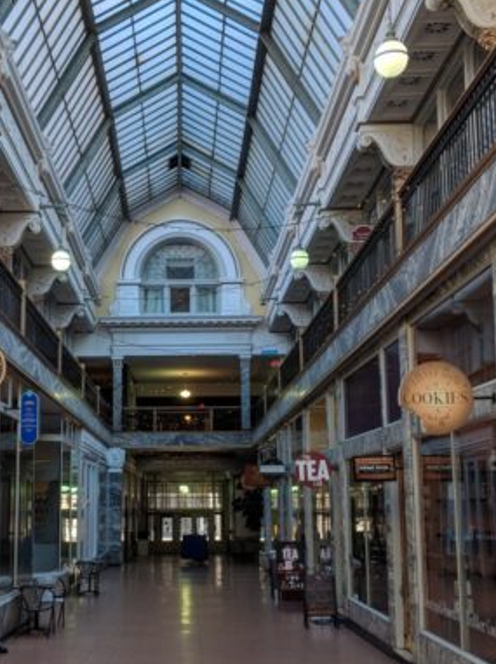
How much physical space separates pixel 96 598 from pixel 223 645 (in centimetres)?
728

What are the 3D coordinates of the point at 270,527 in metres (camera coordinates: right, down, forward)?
(0.69, 5.97, 25.68)

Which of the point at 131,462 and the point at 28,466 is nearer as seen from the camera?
the point at 28,466

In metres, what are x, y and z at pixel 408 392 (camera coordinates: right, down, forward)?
(1.49, 0.58, 8.00)

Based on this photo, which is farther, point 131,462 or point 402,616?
point 131,462

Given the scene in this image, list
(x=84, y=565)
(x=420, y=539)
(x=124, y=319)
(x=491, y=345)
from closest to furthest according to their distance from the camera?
(x=491, y=345), (x=420, y=539), (x=84, y=565), (x=124, y=319)

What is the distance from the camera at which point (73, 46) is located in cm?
1917

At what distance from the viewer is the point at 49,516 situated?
18.1 meters

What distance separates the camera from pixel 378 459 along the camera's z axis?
10907 mm

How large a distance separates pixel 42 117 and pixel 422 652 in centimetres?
1392

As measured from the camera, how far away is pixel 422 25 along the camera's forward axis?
33.3 ft

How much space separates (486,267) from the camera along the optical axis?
801cm

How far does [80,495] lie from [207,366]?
13218mm

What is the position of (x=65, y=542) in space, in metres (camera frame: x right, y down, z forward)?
(-4.41, 5.08, 19.95)

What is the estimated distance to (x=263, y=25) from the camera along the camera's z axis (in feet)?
65.8

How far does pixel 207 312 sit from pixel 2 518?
67.0ft

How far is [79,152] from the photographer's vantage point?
2324cm

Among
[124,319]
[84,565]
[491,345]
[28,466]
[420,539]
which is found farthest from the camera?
[124,319]

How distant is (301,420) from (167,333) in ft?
43.3

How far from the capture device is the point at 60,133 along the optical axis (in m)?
20.9

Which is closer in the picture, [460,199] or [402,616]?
[460,199]

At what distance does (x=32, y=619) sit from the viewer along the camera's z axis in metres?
13.3

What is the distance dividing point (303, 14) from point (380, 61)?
9376mm
